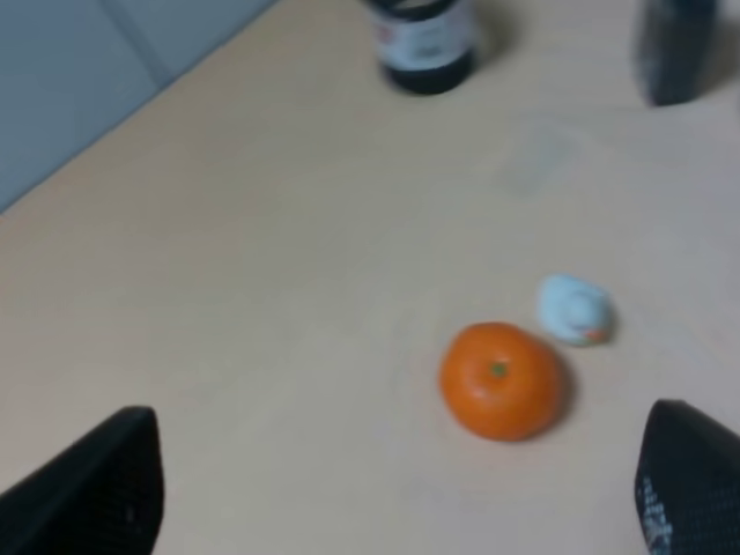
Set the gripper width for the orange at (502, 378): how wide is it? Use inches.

3.2

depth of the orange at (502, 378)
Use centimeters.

42.9

